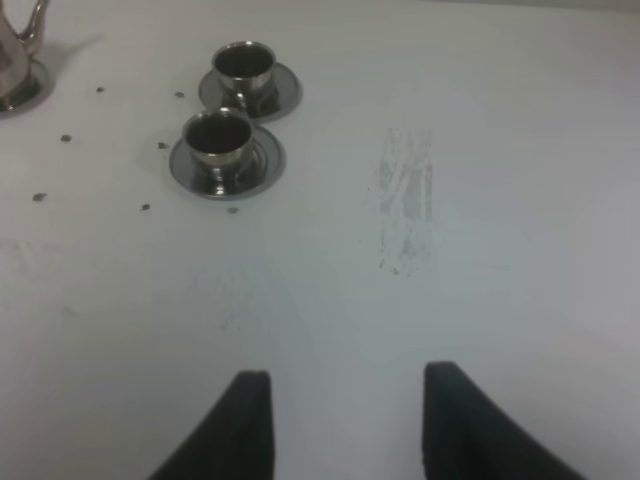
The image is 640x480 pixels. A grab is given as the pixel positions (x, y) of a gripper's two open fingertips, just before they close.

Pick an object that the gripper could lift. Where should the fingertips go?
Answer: [[171, 173], [269, 139]]

